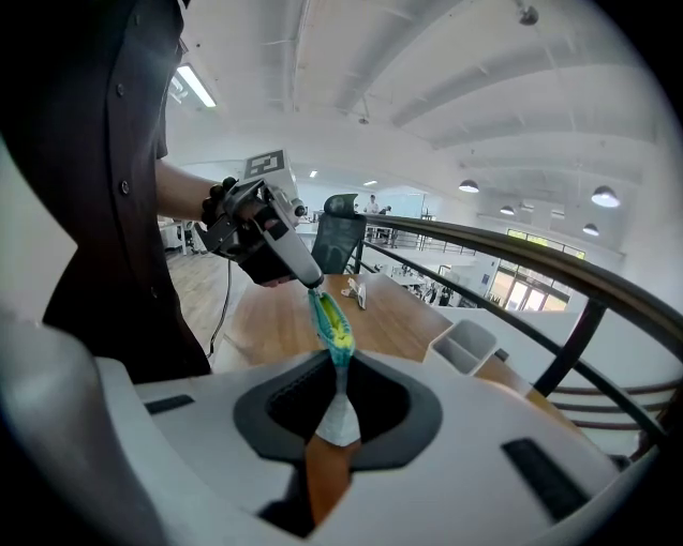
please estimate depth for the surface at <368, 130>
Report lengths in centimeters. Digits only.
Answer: 332.8
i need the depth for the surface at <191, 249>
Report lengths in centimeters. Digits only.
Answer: 297.8
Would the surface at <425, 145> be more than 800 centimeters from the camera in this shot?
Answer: no
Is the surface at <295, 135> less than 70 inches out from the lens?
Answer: no
